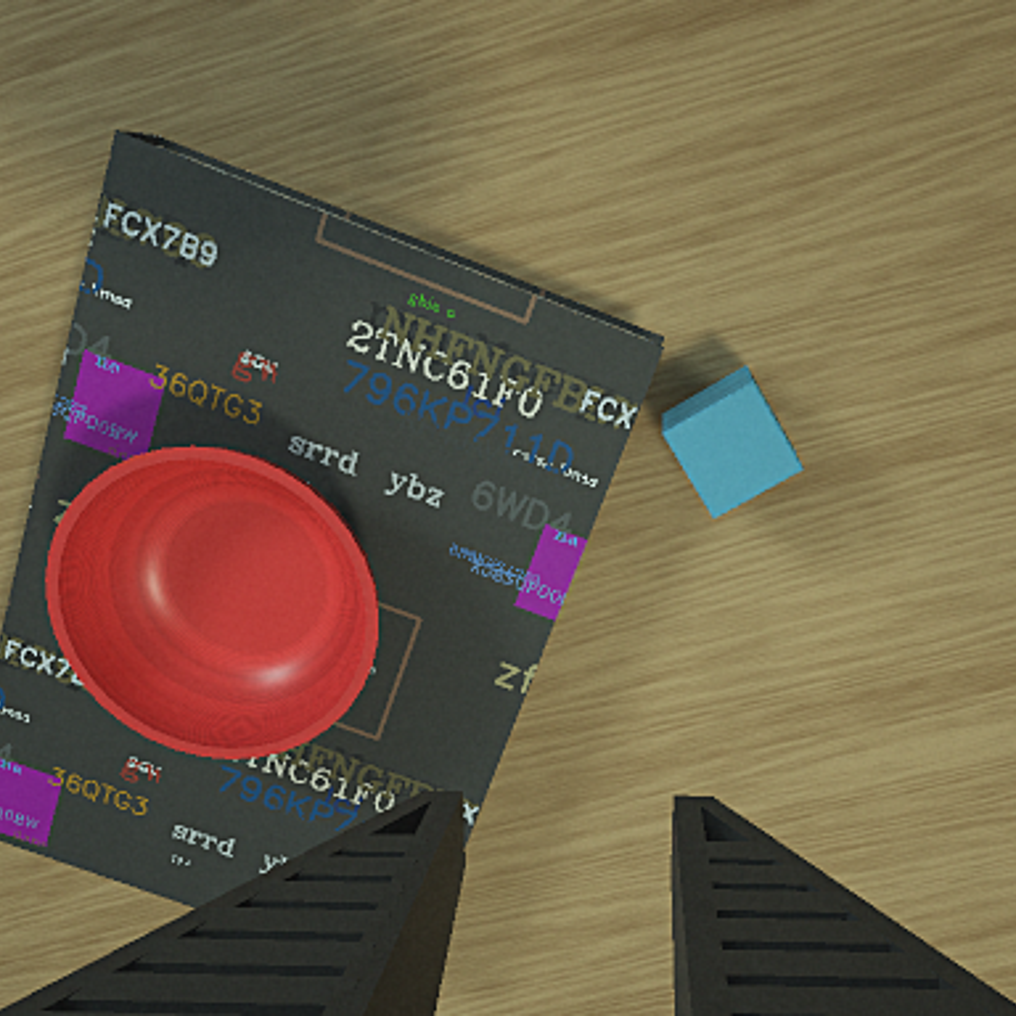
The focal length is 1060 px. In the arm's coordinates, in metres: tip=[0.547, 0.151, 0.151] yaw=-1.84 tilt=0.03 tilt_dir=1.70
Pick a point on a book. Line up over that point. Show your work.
Book: at (387, 427)
Where the gripper would land: (629, 460)
Gap right in the image ~ -0.060 m
Gap up in the image ~ 0.011 m
Image right, in the arm's axes = (cos(yaw), sin(yaw)) = (cos(-1.84), sin(-1.84)) = (-0.266, -0.964)
Image up, in the arm's axes = (-sin(yaw), cos(yaw)) = (0.964, -0.266)
Move = gap right * image right + gap up * image up = -0.060 * (-0.266, -0.964) + 0.011 * (0.964, -0.266) = (0.027, 0.055) m
Target = tip + move = (0.547, 0.151) + (0.027, 0.055) = (0.574, 0.206) m
Length of the move = sqrt(0.027**2 + 0.055**2) = 0.061 m
Already lined up (within 0.02 m)? 0.061 >= 0.02, so no
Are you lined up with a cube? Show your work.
Cube: at (731, 443)
Where the gripper would land: (629, 460)
Gap right in the image ~ 0.026 m
Gap up in the image ~ 0.011 m
Image right, in the arm's axes = (cos(yaw), sin(yaw)) = (cos(-1.84), sin(-1.84)) = (-0.266, -0.964)
Image up, in the arm's axes = (-sin(yaw), cos(yaw)) = (0.964, -0.266)
Move = gap right * image right + gap up * image up = 0.026 * (-0.266, -0.964) + 0.011 * (0.964, -0.266) = (0.004, -0.028) m
Target = tip + move = (0.547, 0.151) + (0.004, -0.028) = (0.551, 0.123) m
Length of the move = sqrt(0.004**2 + (-0.028)**2) = 0.028 m
Lined up (within 0.02 m)? 0.028 >= 0.02, so no
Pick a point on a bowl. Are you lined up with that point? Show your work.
Bowl: at (212, 601)
Where the gripper would land: (629, 460)
Gap right in the image ~ -0.107 m
Gap up in the image ~ -0.036 m
Image right, in the arm's axes = (cos(yaw), sin(yaw)) = (cos(-1.84), sin(-1.84)) = (-0.266, -0.964)
Image up, in the arm's axes = (-sin(yaw), cos(yaw)) = (0.964, -0.266)
Move = gap right * image right + gap up * image up = -0.107 * (-0.266, -0.964) + (-0.036) * (0.964, -0.266) = (-0.006, 0.113) m
Target = tip + move = (0.547, 0.151) + (-0.006, 0.113) = (0.541, 0.264) m
Length of the move = sqrt((-0.006)**2 + 0.113**2) = 0.113 m
Lined up (within 0.02 m)? 0.113 >= 0.02, so no
